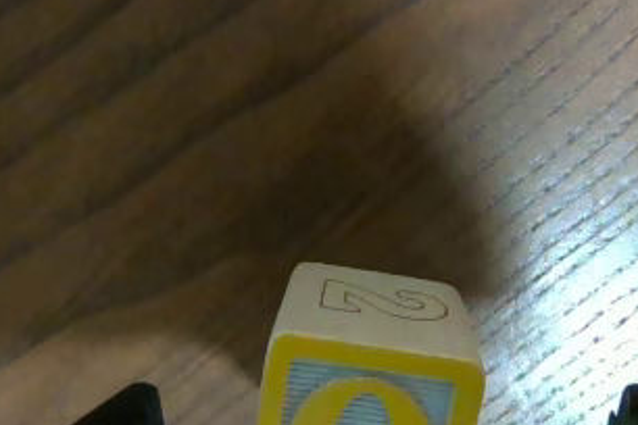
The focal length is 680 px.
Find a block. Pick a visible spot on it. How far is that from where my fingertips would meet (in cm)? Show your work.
Where the fingertips would meet: at (374, 424), depth ~ 9.5 cm
Block: at (374, 369), depth ~ 9.0 cm
Forward = object depth - fingertip depth = 9.0 - 9.5 = -0.5 cm
Right of the fingertips ~ 0.0 cm
Down from the fingertips ~ -0.9 cm
Total distance = sqrt(forward**2 + right**2 + down**2) = sqrt((-0.5)**2 + 0.0**2 + (-0.9)**2) = 1.0 cm
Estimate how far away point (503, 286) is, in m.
0.120
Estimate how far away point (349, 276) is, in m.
0.115
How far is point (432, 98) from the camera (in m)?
0.113
